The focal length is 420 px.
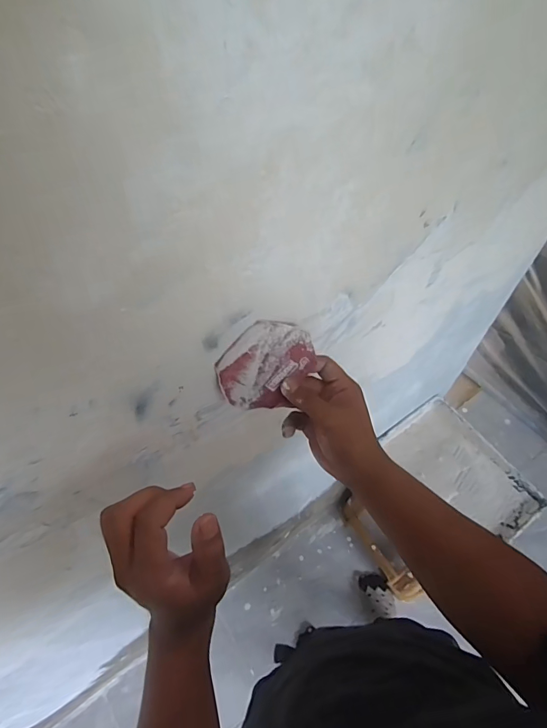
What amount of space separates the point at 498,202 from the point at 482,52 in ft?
0.700

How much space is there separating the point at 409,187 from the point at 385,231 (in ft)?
0.138

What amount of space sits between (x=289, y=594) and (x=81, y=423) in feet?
4.021

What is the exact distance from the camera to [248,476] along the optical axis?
65.0cm

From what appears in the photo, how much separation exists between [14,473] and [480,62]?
1.496ft

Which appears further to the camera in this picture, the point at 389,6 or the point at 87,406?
the point at 87,406

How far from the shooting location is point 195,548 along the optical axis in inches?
11.54

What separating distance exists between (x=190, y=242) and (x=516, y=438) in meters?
1.573

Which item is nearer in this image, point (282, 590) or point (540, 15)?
point (540, 15)

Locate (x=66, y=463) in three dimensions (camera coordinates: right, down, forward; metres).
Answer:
(-0.171, 0.083, 0.342)

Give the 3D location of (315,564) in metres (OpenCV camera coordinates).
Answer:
(0.135, 0.656, 1.349)

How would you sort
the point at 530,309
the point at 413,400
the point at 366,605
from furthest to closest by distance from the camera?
1. the point at 366,605
2. the point at 530,309
3. the point at 413,400

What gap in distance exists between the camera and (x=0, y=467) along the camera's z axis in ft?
0.973

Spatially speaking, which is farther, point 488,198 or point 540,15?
point 488,198

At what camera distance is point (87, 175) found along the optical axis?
19.8 centimetres

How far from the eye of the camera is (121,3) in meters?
0.165

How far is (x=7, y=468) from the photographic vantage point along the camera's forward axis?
0.990 feet

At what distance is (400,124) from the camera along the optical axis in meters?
0.304

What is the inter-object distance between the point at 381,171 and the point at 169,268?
0.184 metres

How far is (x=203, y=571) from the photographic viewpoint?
0.297 metres

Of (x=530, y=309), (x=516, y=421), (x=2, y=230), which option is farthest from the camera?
(x=516, y=421)

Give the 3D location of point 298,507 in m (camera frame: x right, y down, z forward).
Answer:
(0.065, 0.373, 1.069)

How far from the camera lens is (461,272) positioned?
22.39 inches
